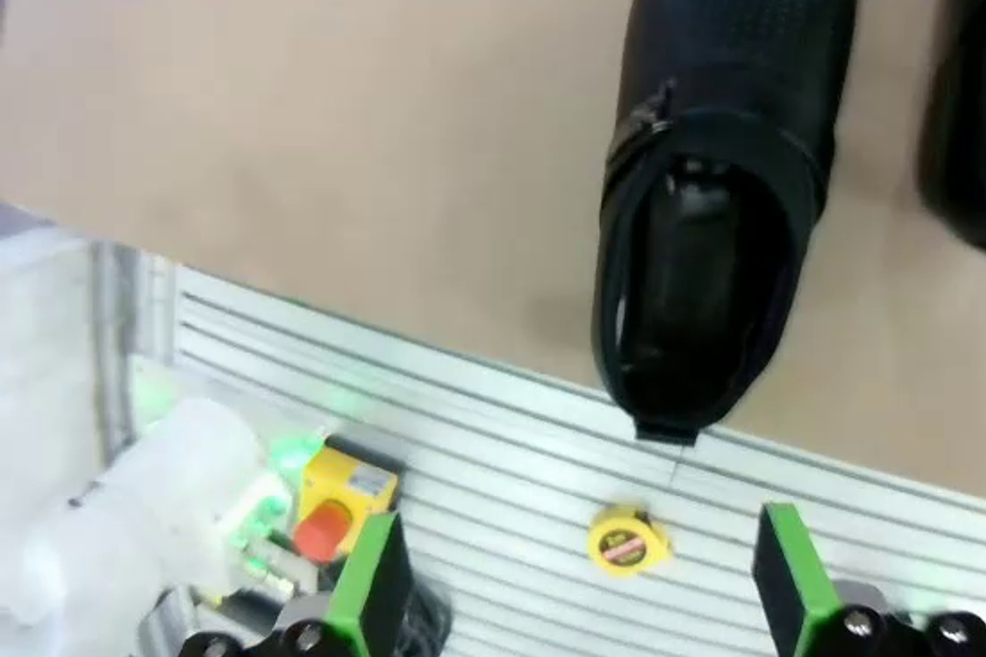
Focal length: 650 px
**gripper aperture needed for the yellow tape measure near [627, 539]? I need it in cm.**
6.4 cm

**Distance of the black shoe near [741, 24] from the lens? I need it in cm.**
21.3 cm or so.

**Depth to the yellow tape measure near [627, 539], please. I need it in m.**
That's 0.512 m.

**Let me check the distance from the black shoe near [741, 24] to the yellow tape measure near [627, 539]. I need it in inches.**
Estimated: 16.1 in.

